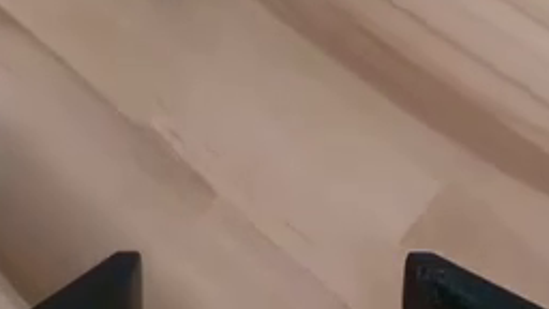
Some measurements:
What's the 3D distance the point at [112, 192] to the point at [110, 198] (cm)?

0.4 cm

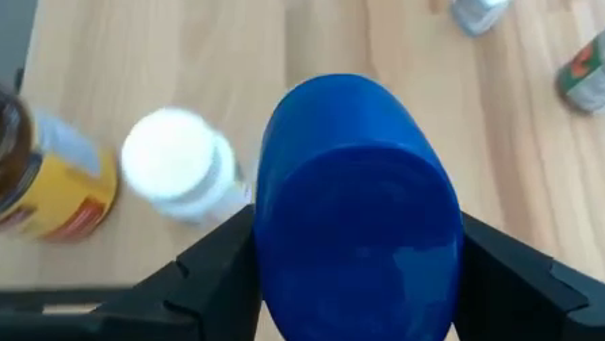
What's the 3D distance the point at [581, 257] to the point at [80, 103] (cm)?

45.8 cm

